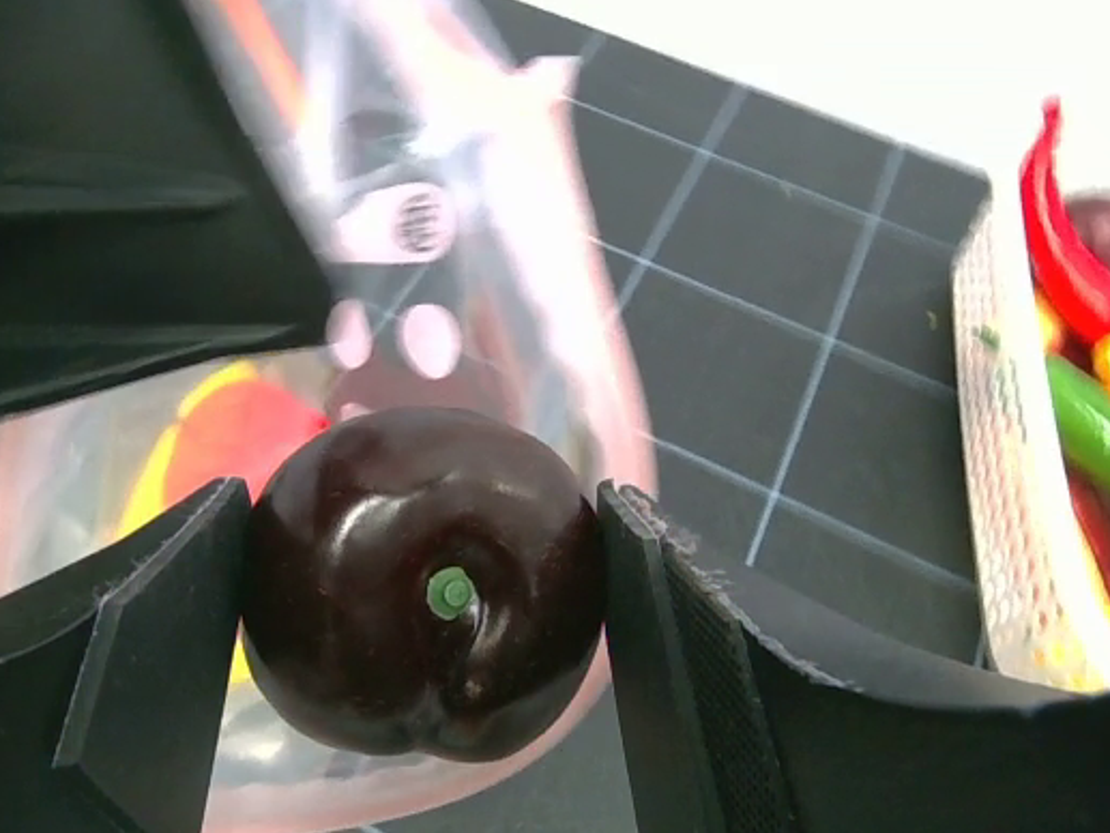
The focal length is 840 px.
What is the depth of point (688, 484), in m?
0.400
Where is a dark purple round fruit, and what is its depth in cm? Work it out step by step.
Location: (426, 589)
Opposite edges: (247, 570), (605, 595)
Size in pixels = sqrt((605 - 247)^2 + (595 - 570)^2) = 359 px
Actual size ≈ 5.7 cm
Distance from the camera = focal length * actual size / size in pixels = 840 * 5.7 / 359 = 13.3 cm
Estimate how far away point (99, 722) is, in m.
0.082
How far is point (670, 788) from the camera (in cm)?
10.4
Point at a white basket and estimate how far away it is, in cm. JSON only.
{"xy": [1050, 632], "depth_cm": 30.8}
